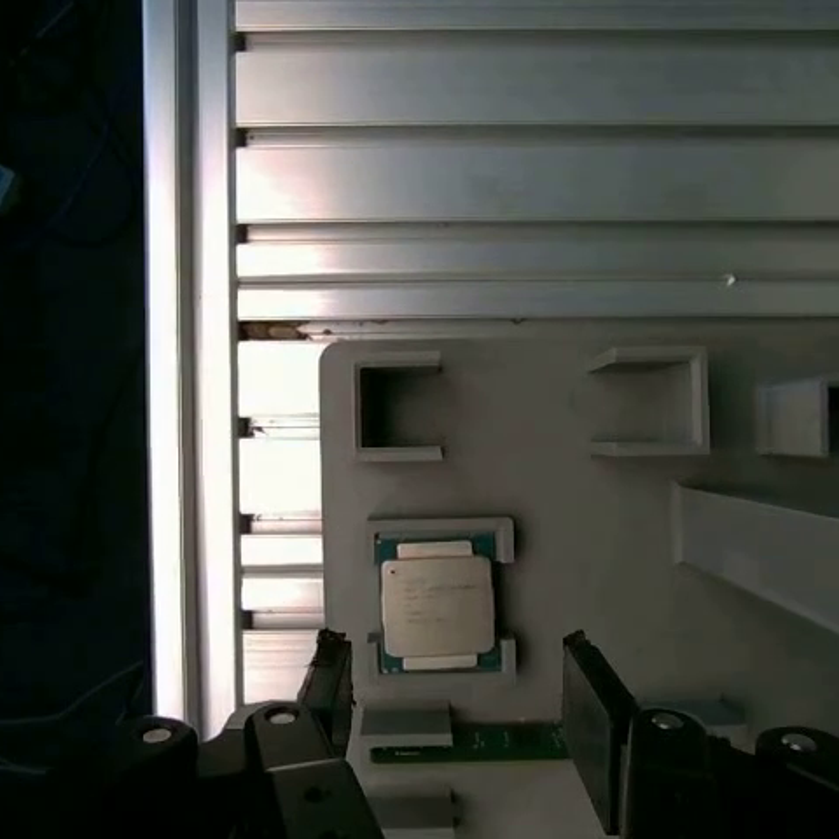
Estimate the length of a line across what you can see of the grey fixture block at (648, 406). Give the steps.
True span: about 3.8 cm
Opposite edges: (648, 346), (648, 455)
Apparent span = 455 - 346 = 109 px
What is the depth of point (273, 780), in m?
0.088
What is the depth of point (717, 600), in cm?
28.0
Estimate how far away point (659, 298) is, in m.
0.285
